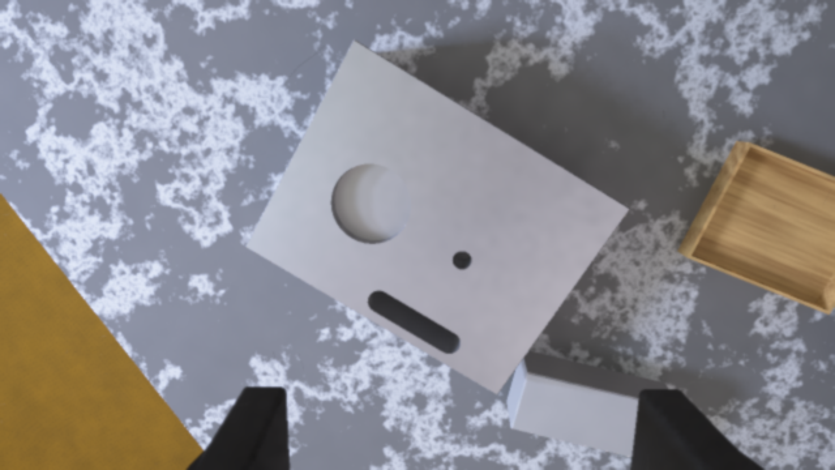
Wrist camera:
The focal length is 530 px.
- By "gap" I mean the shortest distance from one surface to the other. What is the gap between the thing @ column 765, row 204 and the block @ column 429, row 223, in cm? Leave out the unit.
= 5
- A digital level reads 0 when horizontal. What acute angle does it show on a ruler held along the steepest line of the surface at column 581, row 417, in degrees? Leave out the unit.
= 0
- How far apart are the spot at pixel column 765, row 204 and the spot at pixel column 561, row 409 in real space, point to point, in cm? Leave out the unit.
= 15
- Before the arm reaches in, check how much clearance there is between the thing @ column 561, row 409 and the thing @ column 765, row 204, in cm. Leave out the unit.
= 7
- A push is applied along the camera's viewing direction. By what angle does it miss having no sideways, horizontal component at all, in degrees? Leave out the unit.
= 14
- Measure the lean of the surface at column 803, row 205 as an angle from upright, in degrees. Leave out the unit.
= 90
